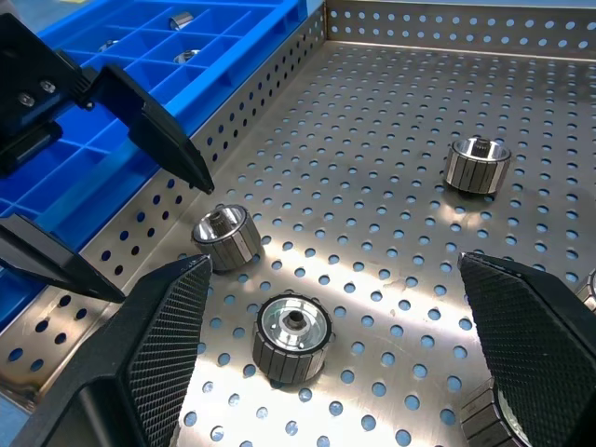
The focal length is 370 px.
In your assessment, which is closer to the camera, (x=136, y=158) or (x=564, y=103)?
(x=136, y=158)

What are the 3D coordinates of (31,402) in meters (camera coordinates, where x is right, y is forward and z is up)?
(-0.132, 0.186, -0.091)

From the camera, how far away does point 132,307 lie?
7.1 centimetres

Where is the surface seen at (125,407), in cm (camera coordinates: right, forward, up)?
(-2.6, 5.8, -2.9)

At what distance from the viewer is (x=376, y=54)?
1.320ft

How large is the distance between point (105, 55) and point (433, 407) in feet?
1.308

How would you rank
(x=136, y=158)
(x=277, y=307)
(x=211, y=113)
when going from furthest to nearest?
(x=211, y=113) > (x=136, y=158) > (x=277, y=307)

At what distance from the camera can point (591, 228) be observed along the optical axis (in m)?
0.229

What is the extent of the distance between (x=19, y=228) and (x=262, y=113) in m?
0.243

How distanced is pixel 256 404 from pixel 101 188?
0.473 feet

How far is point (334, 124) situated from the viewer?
1.075 feet

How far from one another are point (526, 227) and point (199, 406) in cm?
22.2

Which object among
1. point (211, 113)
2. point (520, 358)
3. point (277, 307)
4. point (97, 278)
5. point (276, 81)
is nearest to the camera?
point (520, 358)

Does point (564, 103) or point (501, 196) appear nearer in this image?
point (501, 196)

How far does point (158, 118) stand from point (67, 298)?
0.110 metres

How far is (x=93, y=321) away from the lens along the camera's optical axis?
0.728 ft

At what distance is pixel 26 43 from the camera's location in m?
0.147

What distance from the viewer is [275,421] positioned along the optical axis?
0.578ft

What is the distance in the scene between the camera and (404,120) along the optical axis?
321mm

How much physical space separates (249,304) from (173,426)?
0.145m

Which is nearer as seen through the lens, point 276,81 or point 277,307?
point 277,307

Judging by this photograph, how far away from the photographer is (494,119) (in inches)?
12.14

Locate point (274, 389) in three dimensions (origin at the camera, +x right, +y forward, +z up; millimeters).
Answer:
(-9, 186, -84)
